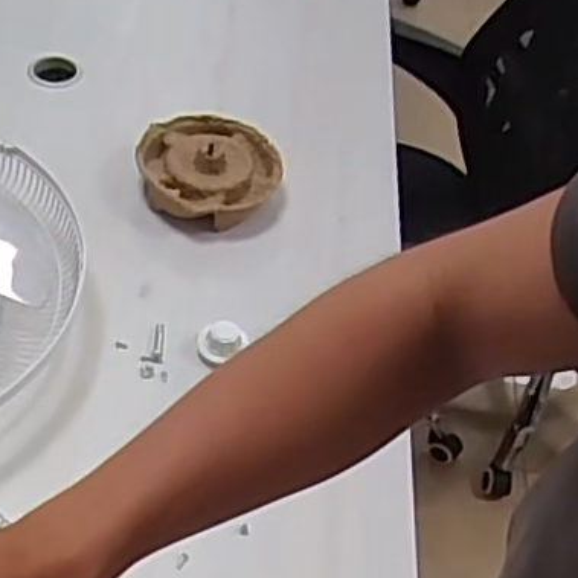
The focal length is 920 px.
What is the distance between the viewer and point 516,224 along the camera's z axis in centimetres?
43.9

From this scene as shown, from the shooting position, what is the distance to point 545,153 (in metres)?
1.521

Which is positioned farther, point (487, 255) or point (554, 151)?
point (554, 151)

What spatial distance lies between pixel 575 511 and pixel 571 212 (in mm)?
123

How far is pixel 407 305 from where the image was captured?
44.2 centimetres

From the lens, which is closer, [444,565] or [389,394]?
[389,394]

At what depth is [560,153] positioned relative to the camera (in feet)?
4.981

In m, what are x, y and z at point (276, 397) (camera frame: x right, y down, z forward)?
(-0.006, 0.052, 0.437)

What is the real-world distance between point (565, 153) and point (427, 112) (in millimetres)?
222

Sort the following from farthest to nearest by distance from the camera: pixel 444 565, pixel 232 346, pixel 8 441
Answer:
pixel 444 565 > pixel 232 346 > pixel 8 441

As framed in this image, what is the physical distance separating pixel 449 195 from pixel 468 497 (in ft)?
1.813

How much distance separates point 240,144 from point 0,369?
38.9 cm

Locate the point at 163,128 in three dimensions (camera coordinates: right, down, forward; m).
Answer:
(-0.143, -0.179, 1.058)

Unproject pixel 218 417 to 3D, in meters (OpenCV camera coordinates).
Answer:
(-0.034, 0.061, 0.435)

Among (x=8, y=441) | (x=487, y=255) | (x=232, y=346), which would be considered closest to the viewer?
(x=487, y=255)

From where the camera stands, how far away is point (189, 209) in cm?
99.9

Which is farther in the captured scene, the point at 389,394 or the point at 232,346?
the point at 232,346

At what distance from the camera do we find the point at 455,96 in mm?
1456

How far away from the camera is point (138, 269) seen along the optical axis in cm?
95.2

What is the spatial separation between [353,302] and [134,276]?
52.8 centimetres

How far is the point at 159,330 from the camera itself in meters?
0.902

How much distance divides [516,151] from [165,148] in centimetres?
66.7

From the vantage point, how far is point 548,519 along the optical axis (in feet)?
1.343
